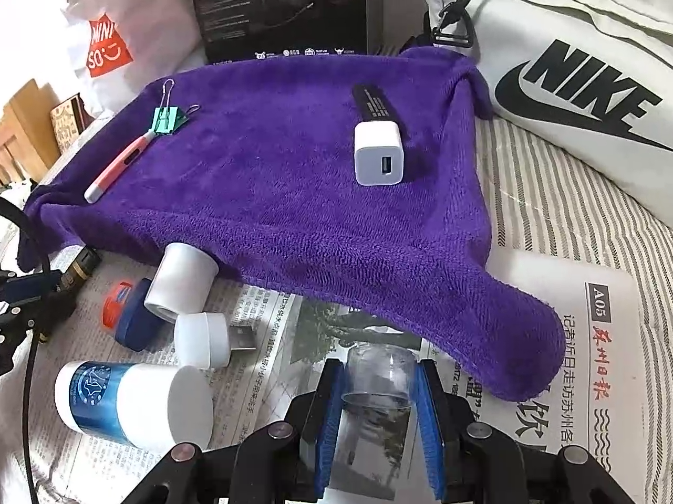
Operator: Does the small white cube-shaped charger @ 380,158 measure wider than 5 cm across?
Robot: No.
